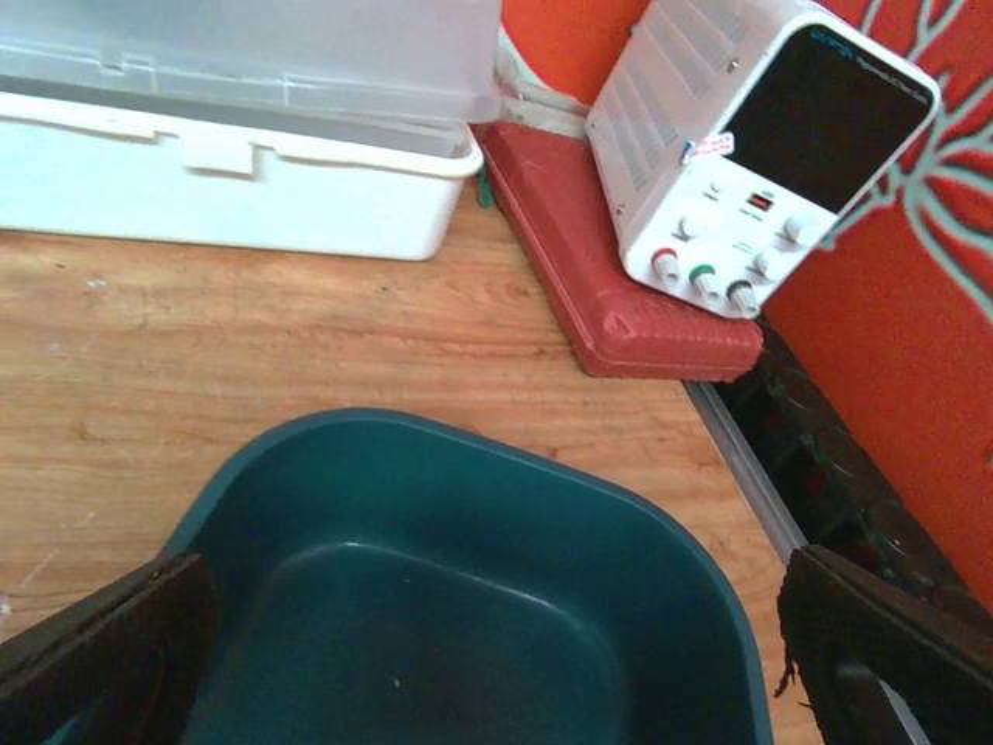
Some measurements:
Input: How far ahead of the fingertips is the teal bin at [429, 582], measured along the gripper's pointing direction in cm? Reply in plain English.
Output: The teal bin: 9.4 centimetres.
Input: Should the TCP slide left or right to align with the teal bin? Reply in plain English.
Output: left
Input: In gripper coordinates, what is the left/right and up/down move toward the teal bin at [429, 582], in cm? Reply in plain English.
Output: Shift 2.6 centimetres to the left and 10.0 centimetres down.
